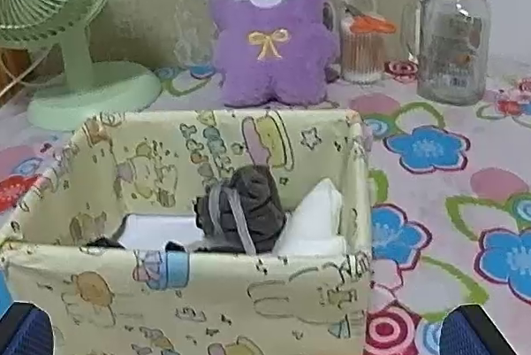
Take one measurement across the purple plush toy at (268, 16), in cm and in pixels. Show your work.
Actual size ≈ 12.4 cm
Edge pixels: (214, 20), (323, 13)
Size in the image = sqrt((323 - 214)^2 + (20 - 13)^2) = 109 px
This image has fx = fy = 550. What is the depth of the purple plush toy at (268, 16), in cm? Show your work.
Distance = focal length * actual size / size in the image = 550 * 12.4 / 109 = 62.6 cm
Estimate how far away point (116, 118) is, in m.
0.387
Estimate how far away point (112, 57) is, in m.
0.762
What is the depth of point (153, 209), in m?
0.419
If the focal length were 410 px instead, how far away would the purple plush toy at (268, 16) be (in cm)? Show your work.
Distance = focal length * actual size / size in the image = 410 * 12.4 / 109 = 46.6 cm
